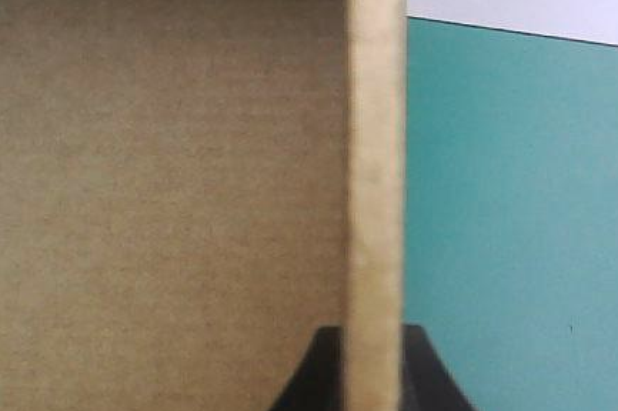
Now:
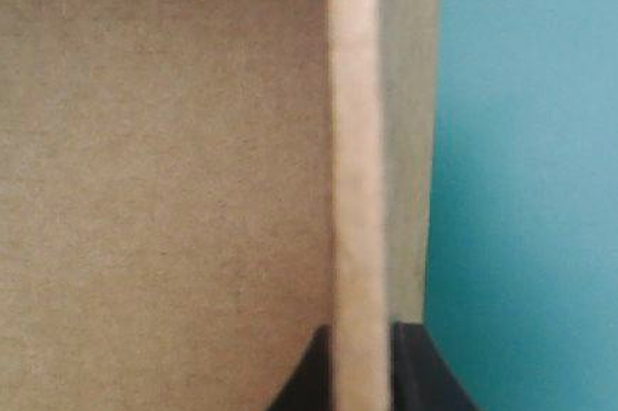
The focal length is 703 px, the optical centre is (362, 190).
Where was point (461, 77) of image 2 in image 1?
[459, 323]
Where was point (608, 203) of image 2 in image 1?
out of view
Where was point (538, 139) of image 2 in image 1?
[508, 371]
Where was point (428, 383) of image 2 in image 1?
on the gripper
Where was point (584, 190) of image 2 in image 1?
out of view
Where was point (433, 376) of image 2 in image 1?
on the gripper
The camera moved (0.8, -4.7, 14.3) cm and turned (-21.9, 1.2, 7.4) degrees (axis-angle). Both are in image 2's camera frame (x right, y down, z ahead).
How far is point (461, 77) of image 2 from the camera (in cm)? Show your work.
In image 1: (459, 323)
Lens distortion: small
With the camera's turn undone = (459, 323) rotated by (21.9, -1.2, -7.4) degrees = (443, 39)
Parallax in y = 39 − 77 = -38 px
Pixels from centre = 39 − 190 = -151 px
Depth = (focal length × move down − pixels from centre × move ahead) ÷ parallax = (703 × (-4.7) − (-151) × 14.3) ÷ (-38) = (-3304.1 − (-2159.3)) ÷ (-38) = -1144.8 ÷ (-38) = 30.1 cm
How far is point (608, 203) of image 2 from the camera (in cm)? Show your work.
In image 1: out of view, so can't triangulate
Estimated depth ≈ 28.0 cm
